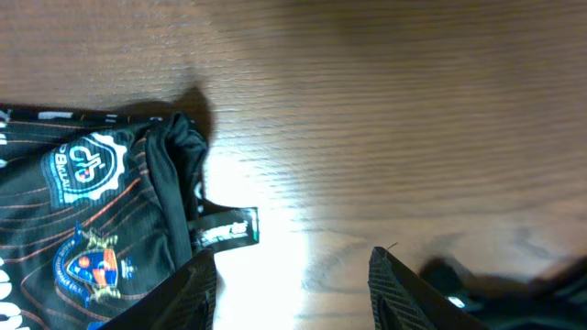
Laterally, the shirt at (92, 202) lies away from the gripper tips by 12.3cm to the left.
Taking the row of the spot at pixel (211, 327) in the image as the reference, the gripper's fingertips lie above it.
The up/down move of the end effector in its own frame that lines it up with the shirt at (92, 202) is 2.6cm down.
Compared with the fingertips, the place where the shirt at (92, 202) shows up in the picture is higher.
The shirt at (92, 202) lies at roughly 18.2cm from the camera.
